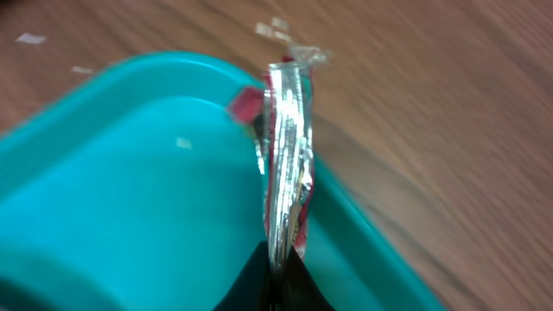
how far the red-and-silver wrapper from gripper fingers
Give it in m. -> 0.05m.
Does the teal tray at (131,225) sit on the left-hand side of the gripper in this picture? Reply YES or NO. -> YES.
